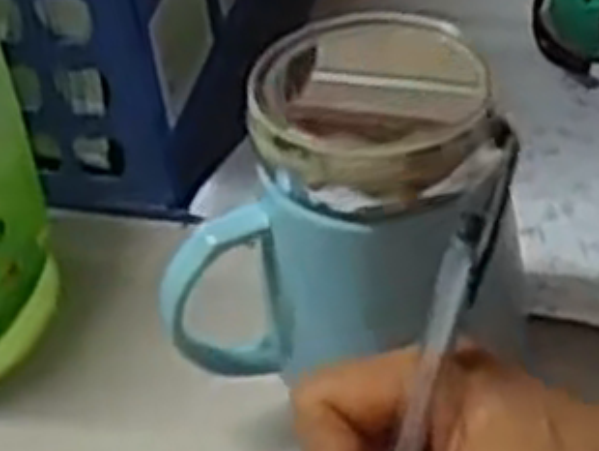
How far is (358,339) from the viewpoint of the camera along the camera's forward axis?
0.508 metres

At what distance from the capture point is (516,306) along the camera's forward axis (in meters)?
0.543

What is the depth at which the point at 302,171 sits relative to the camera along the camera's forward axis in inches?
17.07

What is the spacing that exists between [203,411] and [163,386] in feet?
0.063

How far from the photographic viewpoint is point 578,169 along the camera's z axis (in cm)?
59.9

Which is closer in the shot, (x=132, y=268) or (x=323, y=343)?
(x=323, y=343)

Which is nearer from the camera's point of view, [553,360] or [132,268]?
[553,360]

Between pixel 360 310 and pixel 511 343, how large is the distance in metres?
0.068

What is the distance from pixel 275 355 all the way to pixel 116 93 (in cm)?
13.8

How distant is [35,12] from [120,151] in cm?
7.1

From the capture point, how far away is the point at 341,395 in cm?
41.5

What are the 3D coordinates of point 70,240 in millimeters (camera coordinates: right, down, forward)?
(-92, 6, 604)

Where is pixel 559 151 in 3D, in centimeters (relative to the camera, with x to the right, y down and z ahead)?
(10.6, -3.0, 60.9)

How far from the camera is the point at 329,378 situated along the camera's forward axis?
416mm

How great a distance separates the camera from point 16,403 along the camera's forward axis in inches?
21.46

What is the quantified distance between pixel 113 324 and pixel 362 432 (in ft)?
0.595

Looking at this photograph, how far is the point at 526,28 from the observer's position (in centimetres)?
68.2

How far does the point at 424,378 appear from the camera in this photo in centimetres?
41.1

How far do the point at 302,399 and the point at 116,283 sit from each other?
186 millimetres

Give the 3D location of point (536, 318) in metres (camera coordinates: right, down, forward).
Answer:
(0.085, 0.033, 0.538)
